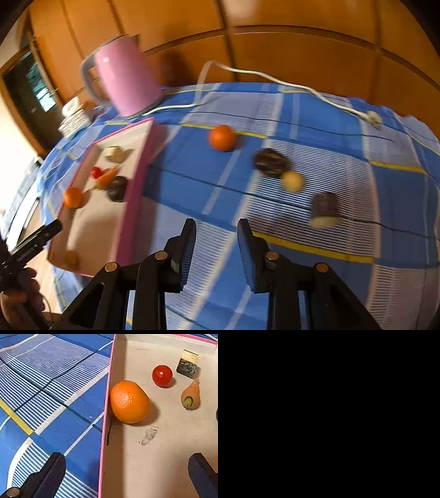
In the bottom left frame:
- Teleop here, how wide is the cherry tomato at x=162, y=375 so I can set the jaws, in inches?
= 1.0
